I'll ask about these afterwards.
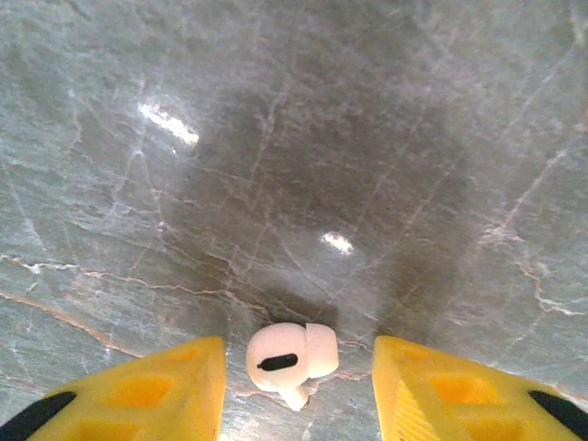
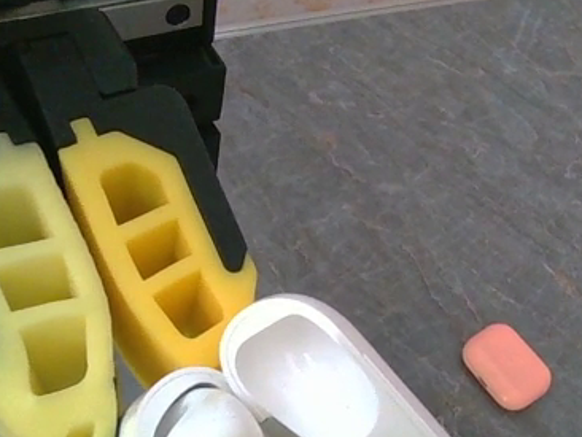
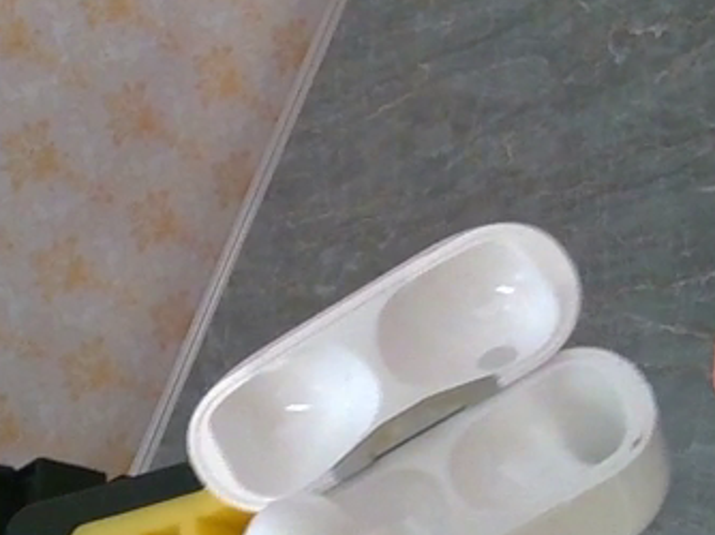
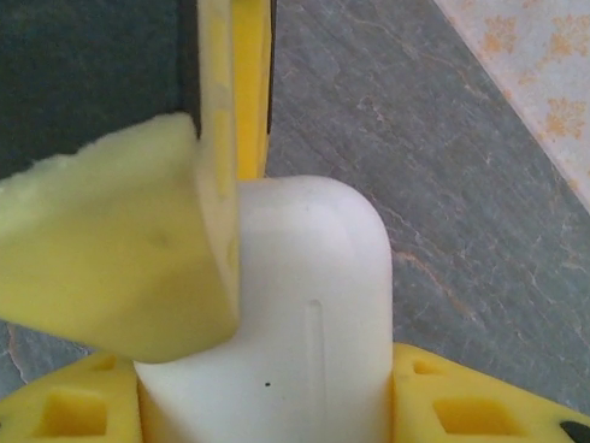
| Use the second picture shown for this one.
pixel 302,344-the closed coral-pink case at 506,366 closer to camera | Pixel 302,344 |
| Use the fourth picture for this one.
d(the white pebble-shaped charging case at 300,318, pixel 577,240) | 22 inches |
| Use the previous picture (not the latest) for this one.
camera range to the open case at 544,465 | 5 inches |
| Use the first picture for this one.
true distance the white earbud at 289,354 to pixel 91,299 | 2 inches |
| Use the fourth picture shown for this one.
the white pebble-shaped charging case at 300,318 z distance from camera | 3 inches |
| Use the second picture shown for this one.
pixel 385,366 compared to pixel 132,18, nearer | Pixel 385,366 |
